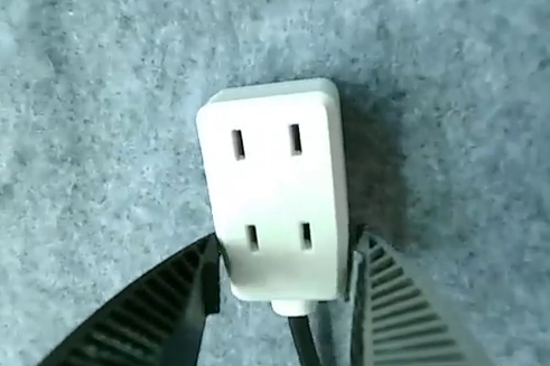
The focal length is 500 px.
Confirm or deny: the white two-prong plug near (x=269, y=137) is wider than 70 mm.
no
